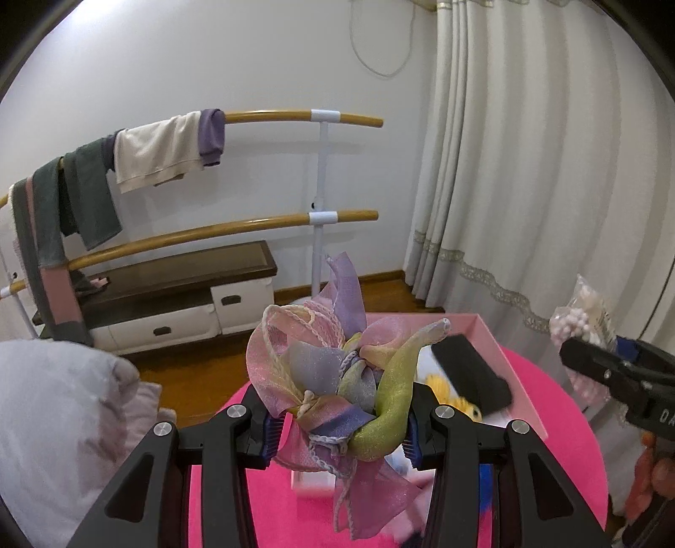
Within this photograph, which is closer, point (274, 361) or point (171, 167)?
point (274, 361)

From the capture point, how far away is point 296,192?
1577 millimetres

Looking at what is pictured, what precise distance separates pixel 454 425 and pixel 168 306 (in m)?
1.531

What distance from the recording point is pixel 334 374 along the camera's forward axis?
0.092m

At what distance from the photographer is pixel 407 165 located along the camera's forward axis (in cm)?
176.7

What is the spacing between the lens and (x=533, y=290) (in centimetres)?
109.0

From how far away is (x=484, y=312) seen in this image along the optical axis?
1.424 meters

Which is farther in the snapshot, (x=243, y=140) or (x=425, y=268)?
(x=425, y=268)

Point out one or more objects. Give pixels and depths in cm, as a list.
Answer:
- black block (473, 375): 38.0 cm
- round pink worktop (262, 498): 22.7 cm
- white curtain (527, 169): 94.9 cm

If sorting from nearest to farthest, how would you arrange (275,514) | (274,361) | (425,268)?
1. (274,361)
2. (275,514)
3. (425,268)

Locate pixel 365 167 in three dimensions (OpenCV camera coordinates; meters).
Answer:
(0.158, -0.851, 1.659)

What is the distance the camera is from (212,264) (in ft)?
4.242

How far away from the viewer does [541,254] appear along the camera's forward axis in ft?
3.322

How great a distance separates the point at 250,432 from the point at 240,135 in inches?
61.99

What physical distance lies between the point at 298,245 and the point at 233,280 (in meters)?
0.595

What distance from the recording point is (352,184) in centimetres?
169.5

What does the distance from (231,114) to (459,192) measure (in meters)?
1.297

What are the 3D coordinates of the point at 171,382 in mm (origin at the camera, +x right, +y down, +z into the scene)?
(-952, 500, 1210)
